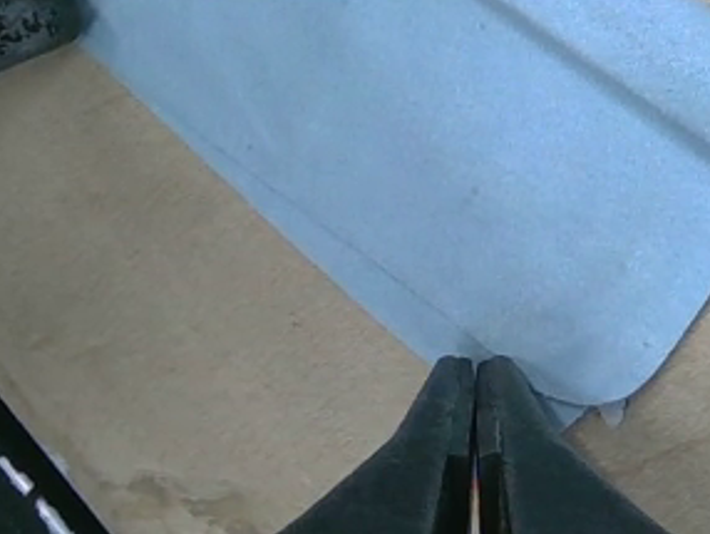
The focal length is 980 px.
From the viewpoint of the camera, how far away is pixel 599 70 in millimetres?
133

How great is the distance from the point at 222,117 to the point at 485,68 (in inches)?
1.86

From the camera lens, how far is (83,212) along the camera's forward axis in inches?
7.23

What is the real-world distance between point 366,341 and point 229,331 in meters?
0.027

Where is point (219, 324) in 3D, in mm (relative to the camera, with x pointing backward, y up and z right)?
(-174, -10, -23)

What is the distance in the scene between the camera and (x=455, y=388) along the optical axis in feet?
0.425

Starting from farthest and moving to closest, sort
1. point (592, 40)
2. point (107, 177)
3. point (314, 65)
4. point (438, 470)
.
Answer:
point (107, 177), point (314, 65), point (592, 40), point (438, 470)

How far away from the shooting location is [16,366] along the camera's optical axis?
0.653 feet

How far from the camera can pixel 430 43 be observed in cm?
14.5

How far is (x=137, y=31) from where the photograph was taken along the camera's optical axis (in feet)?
0.557

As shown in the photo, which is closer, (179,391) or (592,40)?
(592,40)

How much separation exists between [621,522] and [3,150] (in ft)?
0.474

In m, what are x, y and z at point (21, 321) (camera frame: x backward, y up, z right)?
(-0.196, -0.011, -0.063)

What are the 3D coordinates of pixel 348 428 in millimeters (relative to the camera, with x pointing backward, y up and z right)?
(-166, -27, -1)

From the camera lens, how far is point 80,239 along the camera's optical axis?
0.185 metres

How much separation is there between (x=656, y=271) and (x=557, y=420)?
1.12 inches

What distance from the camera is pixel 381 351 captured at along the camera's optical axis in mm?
161

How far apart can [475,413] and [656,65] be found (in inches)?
2.10

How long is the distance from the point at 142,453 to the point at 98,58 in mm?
72

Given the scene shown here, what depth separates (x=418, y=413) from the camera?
0.391 feet

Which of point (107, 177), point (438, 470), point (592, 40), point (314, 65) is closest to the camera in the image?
point (438, 470)

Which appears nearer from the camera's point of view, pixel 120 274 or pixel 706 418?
pixel 706 418

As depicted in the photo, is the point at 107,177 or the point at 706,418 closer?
the point at 706,418
